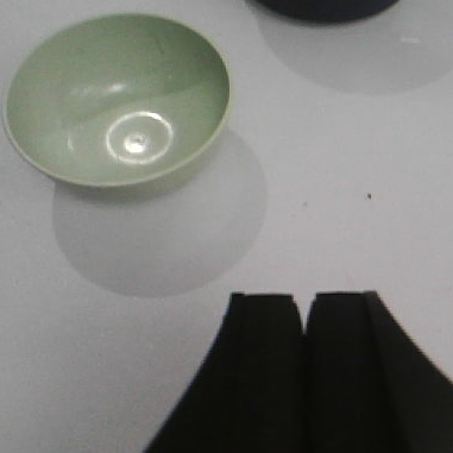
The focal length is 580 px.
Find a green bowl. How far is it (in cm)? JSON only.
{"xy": [119, 102], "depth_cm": 42.6}
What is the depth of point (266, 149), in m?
0.408
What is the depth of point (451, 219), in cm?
38.5
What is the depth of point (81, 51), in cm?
40.3
